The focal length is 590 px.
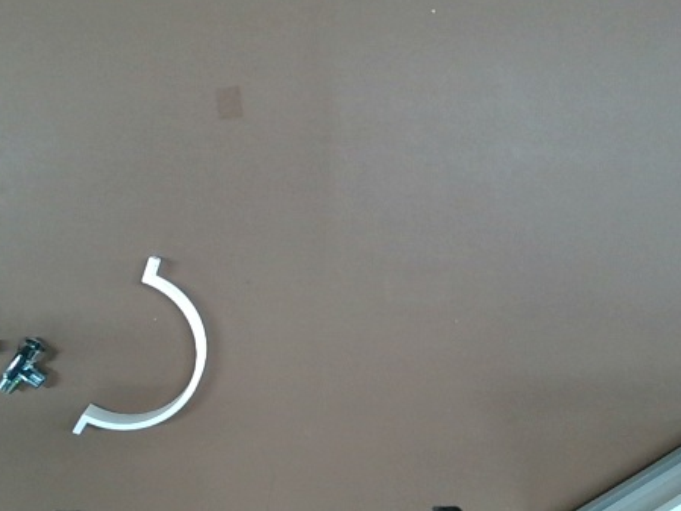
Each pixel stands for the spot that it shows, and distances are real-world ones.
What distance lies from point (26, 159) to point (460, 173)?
0.43 metres

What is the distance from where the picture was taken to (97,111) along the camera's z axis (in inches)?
21.99

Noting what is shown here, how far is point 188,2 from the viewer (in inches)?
22.14

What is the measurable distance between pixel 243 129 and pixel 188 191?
8.1 centimetres

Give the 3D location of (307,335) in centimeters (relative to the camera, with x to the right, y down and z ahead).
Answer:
(-3.5, 8.3, 59.9)

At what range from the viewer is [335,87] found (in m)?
0.58

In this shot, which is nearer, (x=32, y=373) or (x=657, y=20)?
(x=32, y=373)

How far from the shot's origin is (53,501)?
576mm

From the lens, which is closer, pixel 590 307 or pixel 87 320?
pixel 87 320

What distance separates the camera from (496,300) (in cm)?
62.1

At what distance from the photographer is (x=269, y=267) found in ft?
1.93

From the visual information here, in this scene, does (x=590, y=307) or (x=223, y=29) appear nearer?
(x=223, y=29)

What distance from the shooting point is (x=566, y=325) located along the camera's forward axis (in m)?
0.63

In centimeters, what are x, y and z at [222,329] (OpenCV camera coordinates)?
(-12.1, 7.6, 58.7)

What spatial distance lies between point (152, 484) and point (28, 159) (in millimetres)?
351

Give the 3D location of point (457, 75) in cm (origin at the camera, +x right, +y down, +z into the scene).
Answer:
(11.3, -17.6, 60.0)

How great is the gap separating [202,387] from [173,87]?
0.30m

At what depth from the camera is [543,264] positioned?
624mm

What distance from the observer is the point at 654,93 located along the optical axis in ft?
2.05

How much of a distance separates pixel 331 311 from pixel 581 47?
36.0cm

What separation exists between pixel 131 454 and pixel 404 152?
416mm
